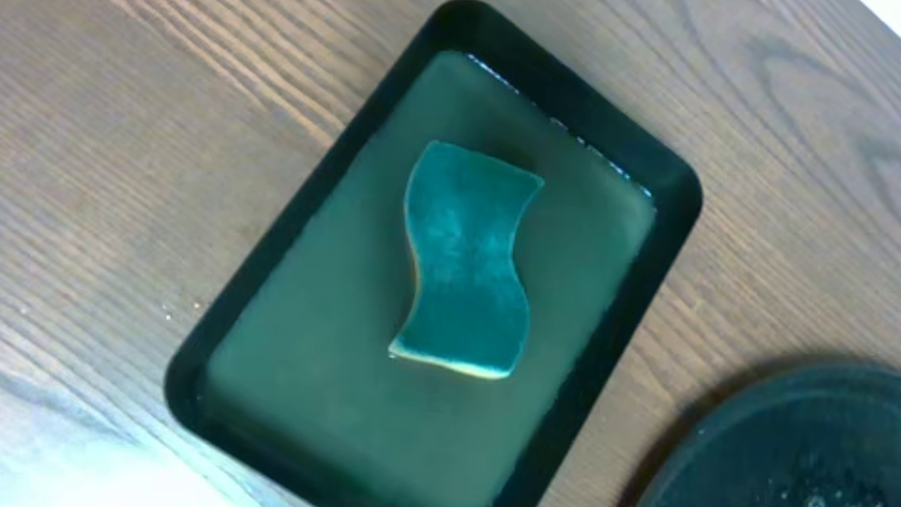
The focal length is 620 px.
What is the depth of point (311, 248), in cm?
33.2
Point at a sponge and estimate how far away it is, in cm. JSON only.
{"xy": [468, 195], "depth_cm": 32.5}
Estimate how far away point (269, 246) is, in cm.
30.2
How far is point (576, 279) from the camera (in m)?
0.369
